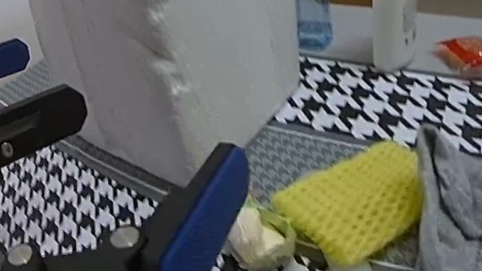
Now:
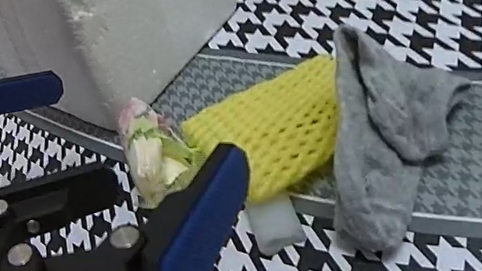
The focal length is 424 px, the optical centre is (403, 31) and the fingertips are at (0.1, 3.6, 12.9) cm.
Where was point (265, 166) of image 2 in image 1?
[354, 237]
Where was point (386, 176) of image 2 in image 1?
[452, 249]
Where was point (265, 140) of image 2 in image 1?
[352, 215]
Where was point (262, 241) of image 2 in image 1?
out of view
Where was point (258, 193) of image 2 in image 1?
[349, 259]
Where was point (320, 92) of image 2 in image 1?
[393, 175]
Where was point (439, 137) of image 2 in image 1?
out of view
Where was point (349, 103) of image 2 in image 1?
[431, 191]
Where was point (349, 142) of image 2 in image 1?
[433, 222]
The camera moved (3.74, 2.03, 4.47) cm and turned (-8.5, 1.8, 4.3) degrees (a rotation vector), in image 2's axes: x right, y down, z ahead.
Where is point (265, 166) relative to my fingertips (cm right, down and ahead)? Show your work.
Match in image 1: (354, 237)
Lens distortion: too large to triangulate
Depth by eye ≈ 18.1 cm
Right of the camera ≈ -6.4 cm
Down from the camera ≈ 6.2 cm
Offset = (right, down, depth) − fingertips = (-6.4, 6.2, 18.1) − (0.1, 3.6, 12.9) = (-6.5, 2.6, 5.2) cm
Is that point where the fingertips would close? no
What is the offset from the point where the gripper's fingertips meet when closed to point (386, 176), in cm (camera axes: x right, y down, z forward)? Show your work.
Match in image 1: (452, 249)
Lens distortion: too large to triangulate
Depth by eye ≈ 19.3 cm
Right of the camera ≈ -0.8 cm
Down from the camera ≈ 6.9 cm
Offset = (right, down, depth) − fingertips = (-0.8, 6.9, 19.3) − (0.1, 3.6, 12.9) = (-0.9, 3.3, 6.4) cm
Is that point where the fingertips would close? no
